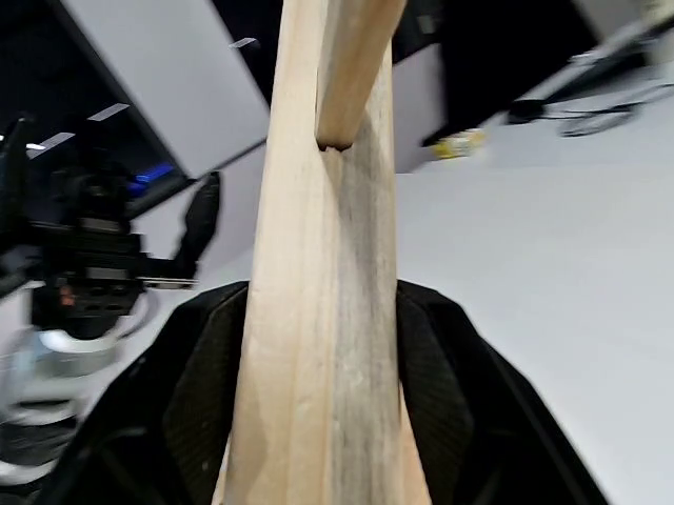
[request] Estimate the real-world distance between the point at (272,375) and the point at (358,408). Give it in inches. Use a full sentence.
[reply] The distance separating the point at (272,375) and the point at (358,408) is roughly 0.9 in.
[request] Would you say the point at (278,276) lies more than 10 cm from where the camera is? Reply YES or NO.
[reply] NO
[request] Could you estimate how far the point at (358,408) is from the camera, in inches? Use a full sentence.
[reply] From the viewpoint of this photo, the point at (358,408) is 2.9 in away.
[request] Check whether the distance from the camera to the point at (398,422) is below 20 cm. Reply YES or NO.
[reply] YES
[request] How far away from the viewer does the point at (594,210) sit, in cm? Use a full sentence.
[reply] From the viewpoint of this photo, the point at (594,210) is 36.4 cm away.
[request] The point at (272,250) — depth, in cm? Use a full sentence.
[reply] The point at (272,250) sits 8.5 cm from the camera.
